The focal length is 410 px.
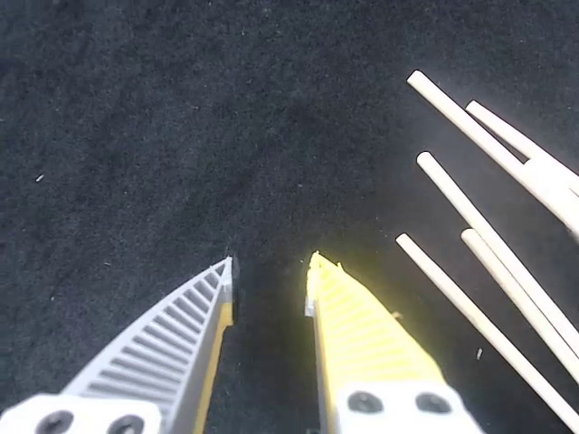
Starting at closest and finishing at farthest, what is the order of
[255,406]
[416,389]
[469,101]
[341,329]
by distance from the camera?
1. [416,389]
2. [341,329]
3. [255,406]
4. [469,101]

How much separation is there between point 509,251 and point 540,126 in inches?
2.11

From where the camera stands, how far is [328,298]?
0.363 ft

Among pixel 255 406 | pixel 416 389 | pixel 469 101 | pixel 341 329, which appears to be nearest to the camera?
pixel 416 389

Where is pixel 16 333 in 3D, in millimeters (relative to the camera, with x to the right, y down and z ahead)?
(-91, 42, 143)

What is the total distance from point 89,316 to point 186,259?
0.126ft

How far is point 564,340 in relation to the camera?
157 millimetres

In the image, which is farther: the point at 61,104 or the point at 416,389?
the point at 61,104

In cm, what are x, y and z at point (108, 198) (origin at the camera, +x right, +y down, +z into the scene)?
(-6.3, -0.5, 15.2)

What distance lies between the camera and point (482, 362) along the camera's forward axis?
0.15 m

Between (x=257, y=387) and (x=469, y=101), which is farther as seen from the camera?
(x=469, y=101)

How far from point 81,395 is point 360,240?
0.353ft

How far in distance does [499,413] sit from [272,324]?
9.0 cm

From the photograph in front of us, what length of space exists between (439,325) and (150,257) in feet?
0.36

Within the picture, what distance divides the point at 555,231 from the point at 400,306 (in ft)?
0.23

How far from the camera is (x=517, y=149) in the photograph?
0.546 feet

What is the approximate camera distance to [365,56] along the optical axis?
0.17 m

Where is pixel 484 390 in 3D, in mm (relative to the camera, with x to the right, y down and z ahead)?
(76, 66, 153)

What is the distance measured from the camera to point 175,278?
149mm

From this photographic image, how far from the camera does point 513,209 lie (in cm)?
16.3

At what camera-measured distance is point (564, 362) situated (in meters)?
0.16

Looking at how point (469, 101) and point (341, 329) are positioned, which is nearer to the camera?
point (341, 329)

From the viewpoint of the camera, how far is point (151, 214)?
15.2 centimetres
